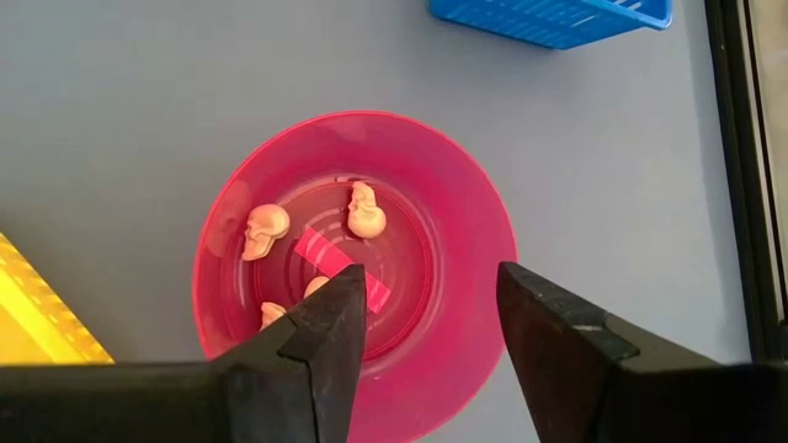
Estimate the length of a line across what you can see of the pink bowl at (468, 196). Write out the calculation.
Real span ≈ 11.6 cm
Edge pixels: (224, 185), (501, 351)
Apparent span = sqrt((501 - 224)^2 + (351 - 185)^2) = 323 px
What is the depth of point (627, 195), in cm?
24.6
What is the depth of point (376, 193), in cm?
18.5
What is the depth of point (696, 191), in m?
0.27
